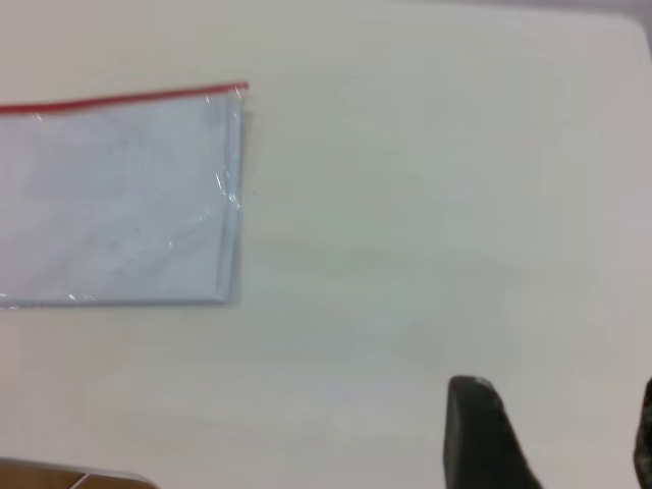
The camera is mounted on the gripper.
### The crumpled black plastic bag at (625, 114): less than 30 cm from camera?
I don't see the crumpled black plastic bag anywhere in the frame.

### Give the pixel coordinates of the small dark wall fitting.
The camera can't see the small dark wall fitting from here.

